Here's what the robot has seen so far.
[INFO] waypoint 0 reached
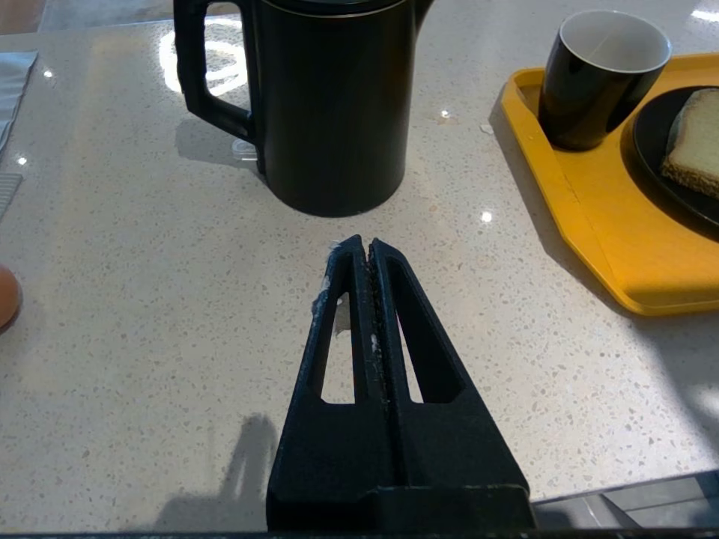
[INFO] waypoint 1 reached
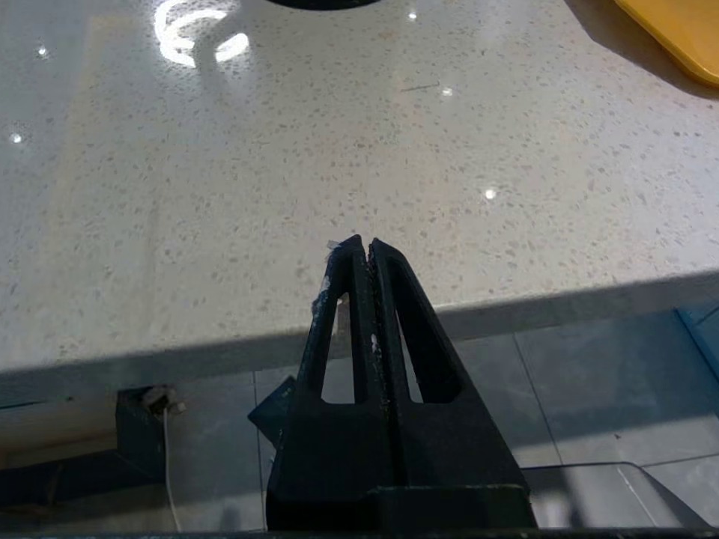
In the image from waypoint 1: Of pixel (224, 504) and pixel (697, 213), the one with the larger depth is pixel (224, 504).
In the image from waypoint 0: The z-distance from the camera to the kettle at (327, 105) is 13.0 inches.
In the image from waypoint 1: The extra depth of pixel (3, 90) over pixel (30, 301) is 2.9 inches.
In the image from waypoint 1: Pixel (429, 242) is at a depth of 9.1 inches.
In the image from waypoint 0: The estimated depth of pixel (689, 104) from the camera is 19.3 inches.
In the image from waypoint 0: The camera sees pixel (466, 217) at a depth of 17.1 inches.
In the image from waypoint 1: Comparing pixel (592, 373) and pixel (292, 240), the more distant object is pixel (592, 373).
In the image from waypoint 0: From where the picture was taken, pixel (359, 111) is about 13.4 inches away.
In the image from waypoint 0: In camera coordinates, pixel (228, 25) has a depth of 22.9 inches.
